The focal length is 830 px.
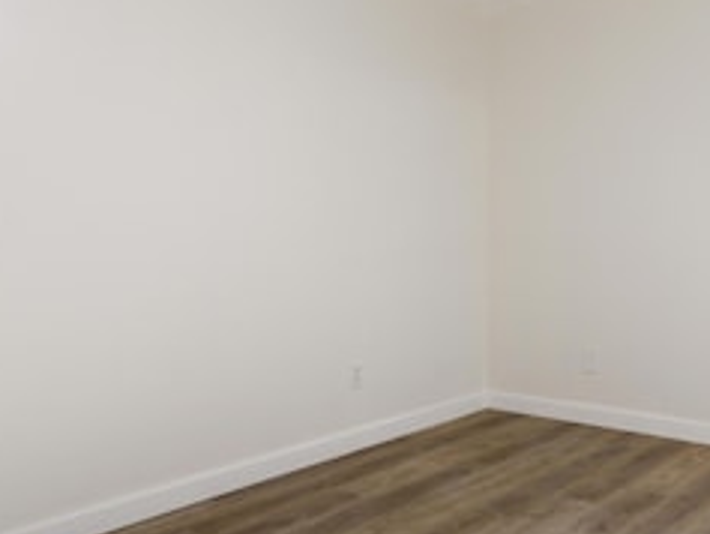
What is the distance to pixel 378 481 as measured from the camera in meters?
3.60

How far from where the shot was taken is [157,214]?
325cm

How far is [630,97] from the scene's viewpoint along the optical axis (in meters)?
4.31

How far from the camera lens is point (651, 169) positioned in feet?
13.9

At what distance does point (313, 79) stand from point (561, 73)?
61.4 inches

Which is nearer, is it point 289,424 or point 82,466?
point 82,466

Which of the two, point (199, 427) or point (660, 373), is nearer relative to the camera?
point (199, 427)

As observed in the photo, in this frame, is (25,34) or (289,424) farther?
(289,424)

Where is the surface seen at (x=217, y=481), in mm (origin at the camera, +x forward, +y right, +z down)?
(3448, -547, 866)

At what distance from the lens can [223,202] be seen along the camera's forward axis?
3.48m

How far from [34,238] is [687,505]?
103 inches

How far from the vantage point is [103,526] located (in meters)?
3.08

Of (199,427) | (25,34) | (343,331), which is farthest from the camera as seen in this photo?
(343,331)

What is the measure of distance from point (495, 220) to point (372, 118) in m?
1.16

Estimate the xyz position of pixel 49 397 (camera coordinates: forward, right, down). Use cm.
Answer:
(294, -104, 44)

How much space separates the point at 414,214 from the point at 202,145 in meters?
1.42

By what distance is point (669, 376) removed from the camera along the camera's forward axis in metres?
4.21

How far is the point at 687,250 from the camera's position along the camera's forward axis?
4131 mm

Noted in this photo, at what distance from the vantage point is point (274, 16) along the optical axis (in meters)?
3.66

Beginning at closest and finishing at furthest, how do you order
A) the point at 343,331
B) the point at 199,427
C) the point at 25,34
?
1. the point at 25,34
2. the point at 199,427
3. the point at 343,331

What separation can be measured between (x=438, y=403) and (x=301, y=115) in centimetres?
181

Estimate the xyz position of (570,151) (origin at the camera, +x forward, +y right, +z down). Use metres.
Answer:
(4.57, 1.23, -0.65)

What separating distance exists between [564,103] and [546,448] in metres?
1.90
